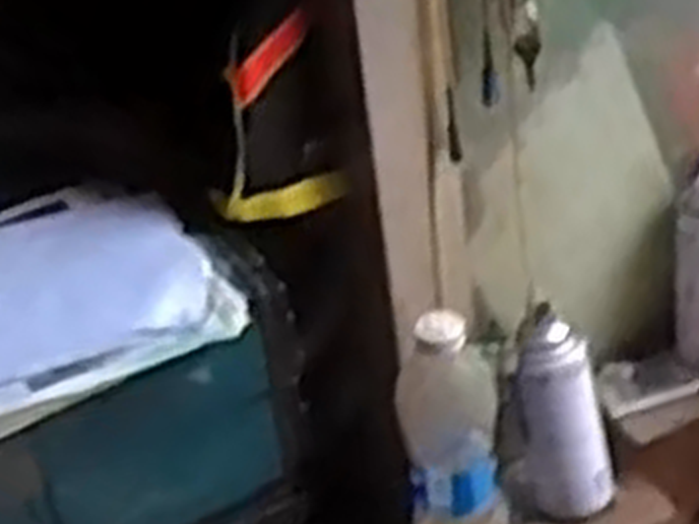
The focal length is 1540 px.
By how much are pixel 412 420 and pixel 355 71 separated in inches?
9.25

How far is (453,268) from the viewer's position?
1.05 meters

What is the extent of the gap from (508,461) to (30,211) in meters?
0.40

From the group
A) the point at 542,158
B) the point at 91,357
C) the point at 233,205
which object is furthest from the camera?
the point at 542,158

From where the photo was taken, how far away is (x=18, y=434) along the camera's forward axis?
2.876 feet

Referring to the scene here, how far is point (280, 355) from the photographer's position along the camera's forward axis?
959mm

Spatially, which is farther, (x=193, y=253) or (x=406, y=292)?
(x=406, y=292)

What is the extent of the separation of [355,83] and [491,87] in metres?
0.09

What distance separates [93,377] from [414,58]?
11.10 inches

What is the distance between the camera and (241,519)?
99.3 cm

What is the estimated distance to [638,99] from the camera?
1100 millimetres

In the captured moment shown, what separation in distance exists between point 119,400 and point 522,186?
32.8cm

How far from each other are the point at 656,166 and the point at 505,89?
0.20 meters

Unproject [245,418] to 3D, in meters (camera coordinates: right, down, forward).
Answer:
(-0.064, 0.097, 0.957)

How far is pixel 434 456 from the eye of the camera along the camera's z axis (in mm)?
1041

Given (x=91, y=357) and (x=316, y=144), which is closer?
(x=91, y=357)

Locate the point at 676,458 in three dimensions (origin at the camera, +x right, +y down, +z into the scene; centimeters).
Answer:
(25.2, 15.1, 117.3)

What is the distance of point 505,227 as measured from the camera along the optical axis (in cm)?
107.4

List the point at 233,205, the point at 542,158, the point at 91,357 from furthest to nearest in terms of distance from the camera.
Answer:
the point at 542,158 > the point at 233,205 > the point at 91,357

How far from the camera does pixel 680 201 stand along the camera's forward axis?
1.14 metres

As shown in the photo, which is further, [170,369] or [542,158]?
[542,158]

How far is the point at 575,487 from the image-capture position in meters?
1.12

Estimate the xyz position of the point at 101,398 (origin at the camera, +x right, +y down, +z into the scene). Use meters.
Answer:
(-0.142, 0.079, 0.893)
